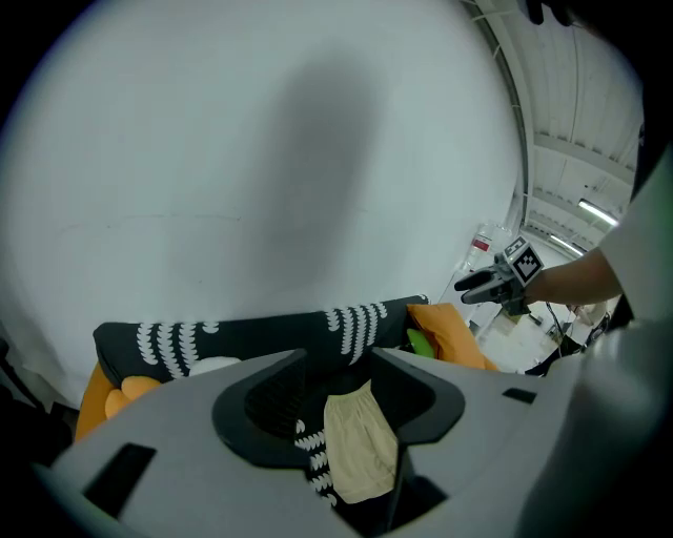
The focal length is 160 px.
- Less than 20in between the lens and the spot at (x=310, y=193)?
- Yes.
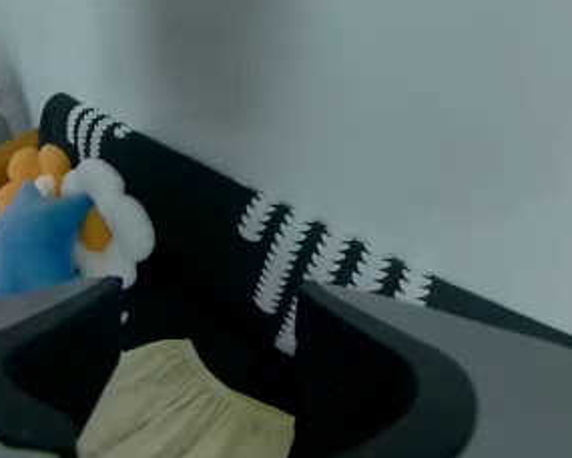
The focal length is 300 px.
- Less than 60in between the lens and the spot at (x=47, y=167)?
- Yes.
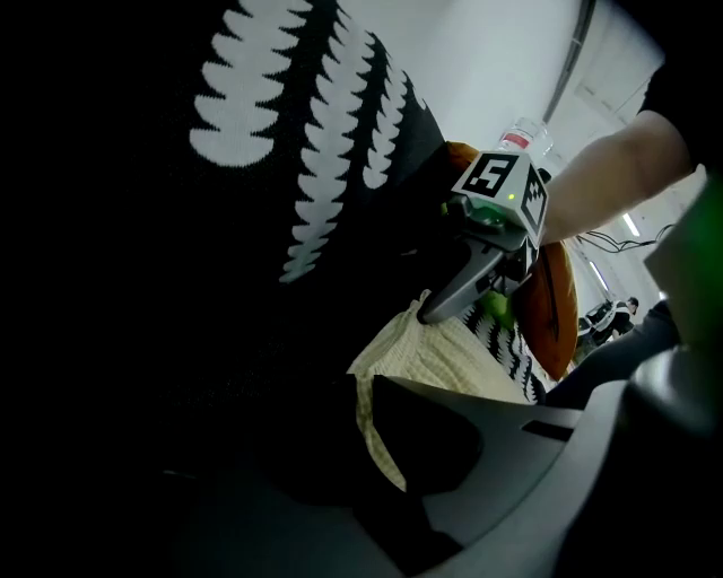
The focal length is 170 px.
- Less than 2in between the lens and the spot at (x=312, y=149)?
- No.
